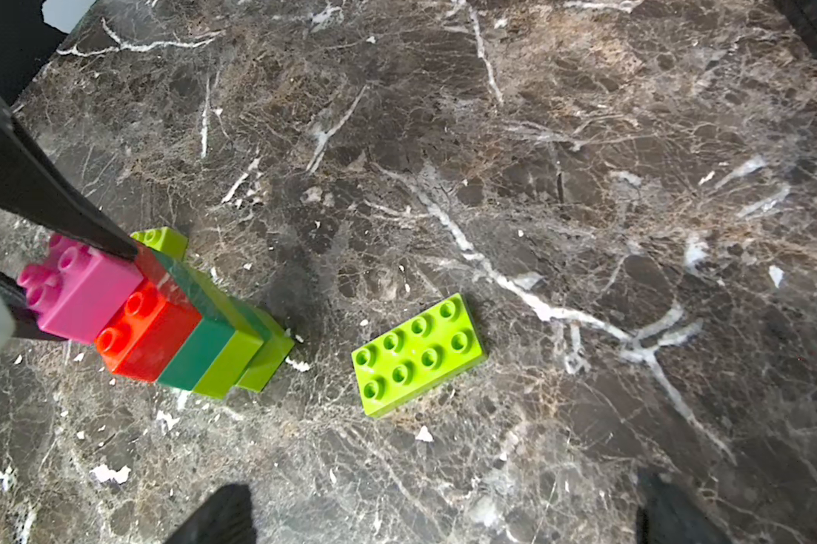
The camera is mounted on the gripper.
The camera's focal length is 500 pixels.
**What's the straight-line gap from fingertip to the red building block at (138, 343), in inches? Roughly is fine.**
approx. 6 in

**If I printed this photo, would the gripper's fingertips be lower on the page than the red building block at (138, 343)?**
yes

